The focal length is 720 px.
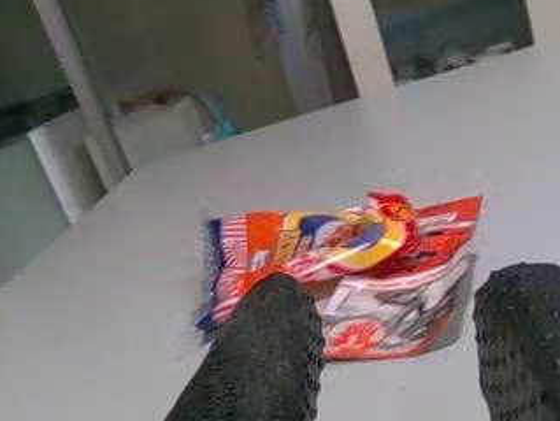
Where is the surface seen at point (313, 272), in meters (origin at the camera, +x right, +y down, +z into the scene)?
(0.017, 0.031, 0.354)

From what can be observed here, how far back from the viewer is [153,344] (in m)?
0.39

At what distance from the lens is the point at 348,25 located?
1162 mm

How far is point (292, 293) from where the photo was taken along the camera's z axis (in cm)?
9.6

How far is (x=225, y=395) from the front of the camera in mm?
70

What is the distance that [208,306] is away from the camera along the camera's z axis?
371 mm

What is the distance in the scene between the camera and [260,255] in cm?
40.5

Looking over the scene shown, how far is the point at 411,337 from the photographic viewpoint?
297mm

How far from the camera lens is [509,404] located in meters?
0.08

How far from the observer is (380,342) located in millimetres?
299
